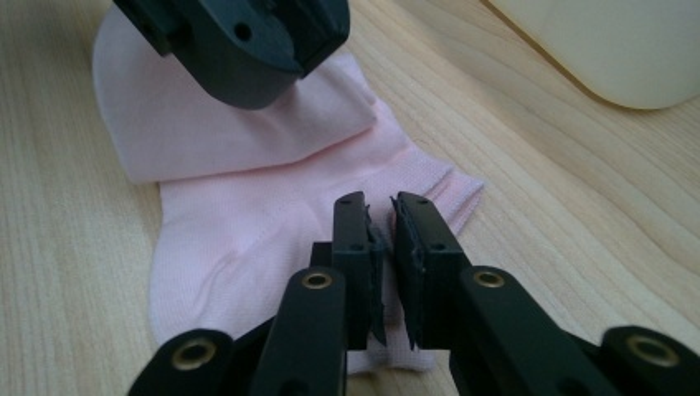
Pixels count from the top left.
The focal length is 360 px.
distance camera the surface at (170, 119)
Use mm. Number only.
113

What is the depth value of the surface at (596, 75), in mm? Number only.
145

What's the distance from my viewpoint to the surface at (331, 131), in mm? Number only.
111

